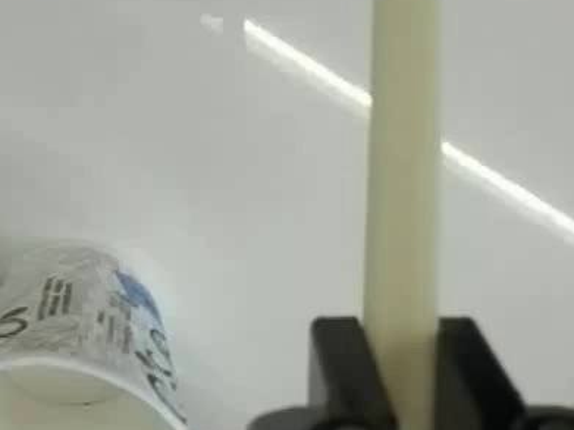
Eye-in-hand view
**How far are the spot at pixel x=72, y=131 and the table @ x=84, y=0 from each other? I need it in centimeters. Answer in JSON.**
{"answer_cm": 4.3}

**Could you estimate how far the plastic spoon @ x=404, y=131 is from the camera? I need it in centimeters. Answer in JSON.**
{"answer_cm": 16.6}

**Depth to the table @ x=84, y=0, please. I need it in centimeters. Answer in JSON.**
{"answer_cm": 34.1}

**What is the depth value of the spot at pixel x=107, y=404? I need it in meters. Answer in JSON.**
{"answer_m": 0.380}

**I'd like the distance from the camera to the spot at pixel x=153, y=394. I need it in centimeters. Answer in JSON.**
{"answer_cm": 26.5}

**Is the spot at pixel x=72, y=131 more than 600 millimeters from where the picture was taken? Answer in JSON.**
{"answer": false}

